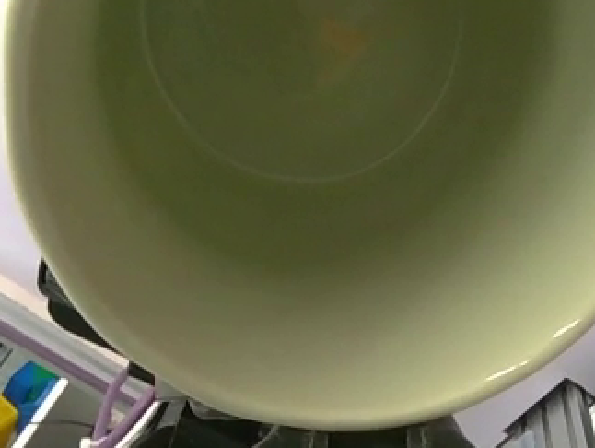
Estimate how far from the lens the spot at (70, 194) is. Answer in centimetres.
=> roughly 10.9 centimetres
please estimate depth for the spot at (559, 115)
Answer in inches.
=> roughly 5.0 inches
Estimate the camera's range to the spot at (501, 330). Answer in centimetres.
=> roughly 11.2 centimetres
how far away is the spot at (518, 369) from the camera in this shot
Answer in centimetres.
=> roughly 10.4 centimetres
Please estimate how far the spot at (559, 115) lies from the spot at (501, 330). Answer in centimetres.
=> roughly 4.2 centimetres
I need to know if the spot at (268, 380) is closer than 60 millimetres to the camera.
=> no
